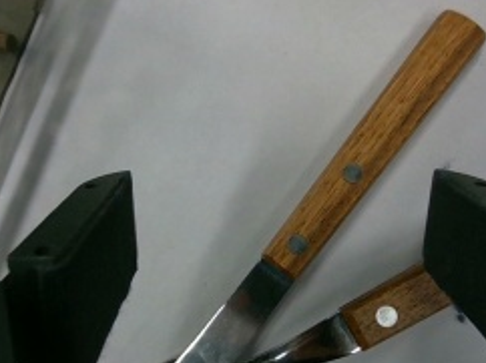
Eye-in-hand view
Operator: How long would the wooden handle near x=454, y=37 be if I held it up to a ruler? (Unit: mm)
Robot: Looks like 96 millimeters.
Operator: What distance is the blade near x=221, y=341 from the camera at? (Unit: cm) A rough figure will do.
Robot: About 14 centimeters.
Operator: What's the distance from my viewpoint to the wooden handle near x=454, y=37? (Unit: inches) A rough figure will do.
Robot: The depth is 5 inches.
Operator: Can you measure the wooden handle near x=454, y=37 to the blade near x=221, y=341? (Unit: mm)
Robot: It's about 118 millimeters.
